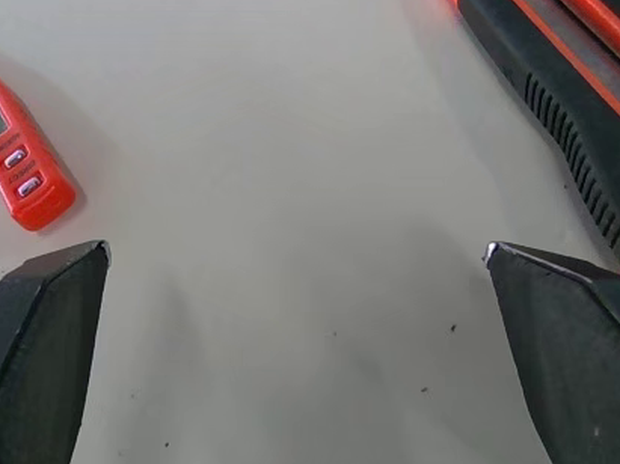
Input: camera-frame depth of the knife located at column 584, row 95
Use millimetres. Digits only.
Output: 129
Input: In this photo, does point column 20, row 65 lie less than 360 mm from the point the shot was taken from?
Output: Yep
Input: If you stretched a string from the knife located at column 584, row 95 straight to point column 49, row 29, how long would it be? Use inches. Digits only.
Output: 5.9
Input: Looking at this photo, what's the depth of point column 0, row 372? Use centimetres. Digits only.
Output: 6.0
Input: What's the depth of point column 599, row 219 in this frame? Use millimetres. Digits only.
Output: 120
